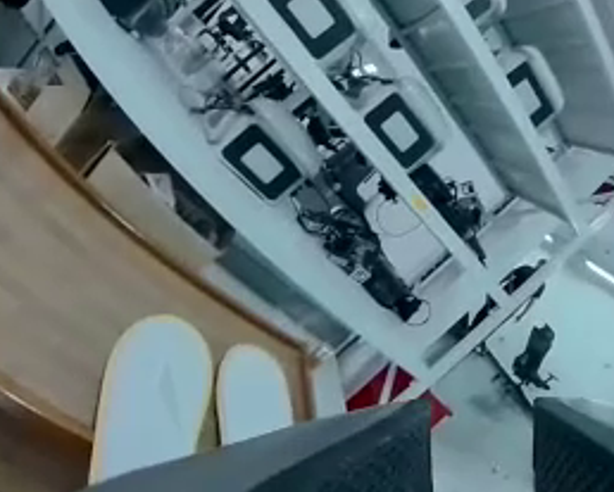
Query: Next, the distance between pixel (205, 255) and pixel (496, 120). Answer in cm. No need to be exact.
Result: approximately 105 cm
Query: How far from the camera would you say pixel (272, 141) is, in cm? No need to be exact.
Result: approximately 114 cm
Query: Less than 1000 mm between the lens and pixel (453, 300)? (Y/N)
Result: N
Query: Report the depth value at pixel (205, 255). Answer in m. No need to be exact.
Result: approximately 1.10 m
